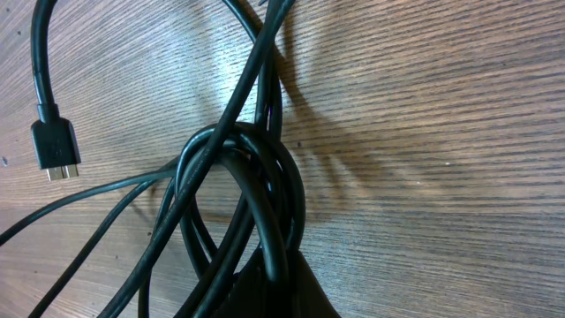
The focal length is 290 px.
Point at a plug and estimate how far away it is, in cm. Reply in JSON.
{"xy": [56, 145], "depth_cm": 12.8}
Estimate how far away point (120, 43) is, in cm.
18.0
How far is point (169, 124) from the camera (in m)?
0.177
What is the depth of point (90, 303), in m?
0.307
